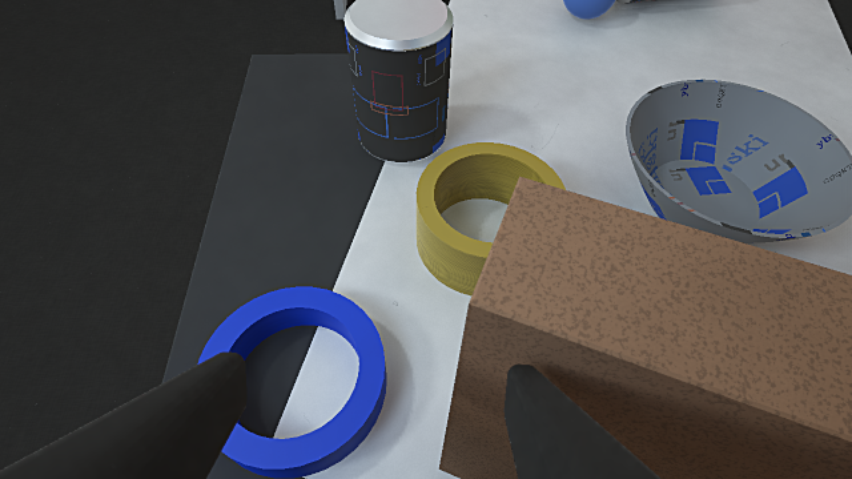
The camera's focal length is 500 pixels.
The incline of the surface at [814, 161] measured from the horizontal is 59°.
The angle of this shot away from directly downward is 36°.
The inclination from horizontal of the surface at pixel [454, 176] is 90°.
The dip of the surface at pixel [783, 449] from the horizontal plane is 90°.
